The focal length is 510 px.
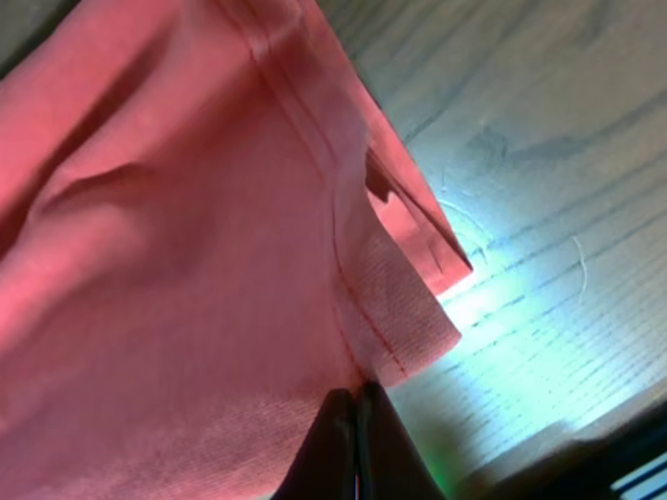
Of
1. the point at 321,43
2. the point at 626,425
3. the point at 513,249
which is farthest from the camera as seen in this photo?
the point at 626,425

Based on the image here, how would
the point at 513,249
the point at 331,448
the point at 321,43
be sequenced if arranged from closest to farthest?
the point at 331,448
the point at 321,43
the point at 513,249

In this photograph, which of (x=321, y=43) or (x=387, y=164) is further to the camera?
(x=387, y=164)

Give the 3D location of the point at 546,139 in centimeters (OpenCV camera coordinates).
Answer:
(8.1, -4.2, 19.0)

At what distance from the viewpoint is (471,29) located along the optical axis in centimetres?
16.8

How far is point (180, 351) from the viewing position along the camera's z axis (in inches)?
7.74

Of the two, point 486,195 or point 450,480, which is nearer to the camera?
point 486,195

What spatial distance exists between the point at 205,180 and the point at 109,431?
112 mm

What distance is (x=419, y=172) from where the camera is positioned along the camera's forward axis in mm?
191

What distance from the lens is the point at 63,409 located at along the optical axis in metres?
0.207

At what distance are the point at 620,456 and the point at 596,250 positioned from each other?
0.137m

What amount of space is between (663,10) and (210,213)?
173 mm

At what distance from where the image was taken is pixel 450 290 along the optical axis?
0.720ft

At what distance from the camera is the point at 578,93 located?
0.182 meters

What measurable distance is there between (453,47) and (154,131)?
10.4 centimetres

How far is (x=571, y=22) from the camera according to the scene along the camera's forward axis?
170 millimetres

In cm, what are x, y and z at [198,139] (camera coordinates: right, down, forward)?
(-4.5, -3.7, 17.2)

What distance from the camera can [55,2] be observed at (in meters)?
0.152

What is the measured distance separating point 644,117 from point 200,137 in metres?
0.165

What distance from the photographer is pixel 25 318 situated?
0.630ft

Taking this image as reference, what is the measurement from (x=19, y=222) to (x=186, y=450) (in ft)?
0.348

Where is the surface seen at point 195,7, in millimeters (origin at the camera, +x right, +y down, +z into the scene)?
(-42, -74, 154)

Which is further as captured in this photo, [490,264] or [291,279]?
[490,264]
